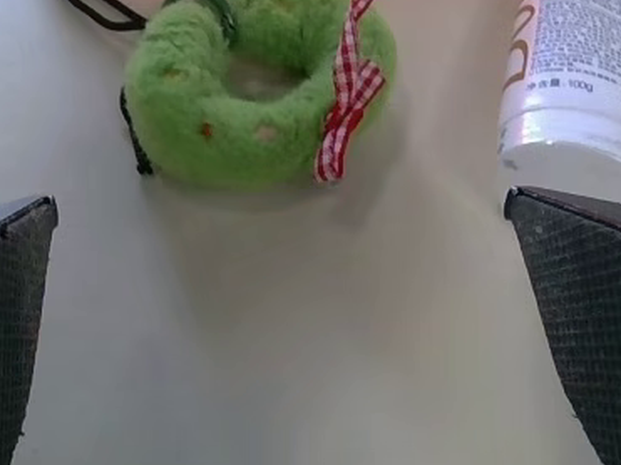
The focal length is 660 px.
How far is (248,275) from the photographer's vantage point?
14.2cm

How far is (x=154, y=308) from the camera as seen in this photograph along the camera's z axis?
0.432ft

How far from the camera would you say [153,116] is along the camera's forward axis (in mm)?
139

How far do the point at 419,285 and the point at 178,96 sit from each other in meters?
0.068

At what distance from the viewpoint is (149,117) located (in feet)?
0.457

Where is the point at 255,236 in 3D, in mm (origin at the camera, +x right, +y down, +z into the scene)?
(-12, 1, 148)

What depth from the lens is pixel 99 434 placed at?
0.114 metres

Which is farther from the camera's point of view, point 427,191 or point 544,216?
point 427,191

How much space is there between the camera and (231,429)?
0.123 meters

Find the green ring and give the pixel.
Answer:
(260, 106)

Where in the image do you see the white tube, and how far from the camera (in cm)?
(581,52), 18.0 cm

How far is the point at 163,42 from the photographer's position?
146mm

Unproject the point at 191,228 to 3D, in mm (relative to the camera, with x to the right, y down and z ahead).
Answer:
(-26, -1, 145)

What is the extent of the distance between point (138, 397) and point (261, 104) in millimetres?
70

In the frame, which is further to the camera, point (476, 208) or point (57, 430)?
point (476, 208)

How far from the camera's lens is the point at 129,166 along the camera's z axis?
0.150m

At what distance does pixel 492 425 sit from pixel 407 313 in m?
0.027

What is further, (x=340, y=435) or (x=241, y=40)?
(x=241, y=40)

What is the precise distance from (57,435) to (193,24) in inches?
3.78
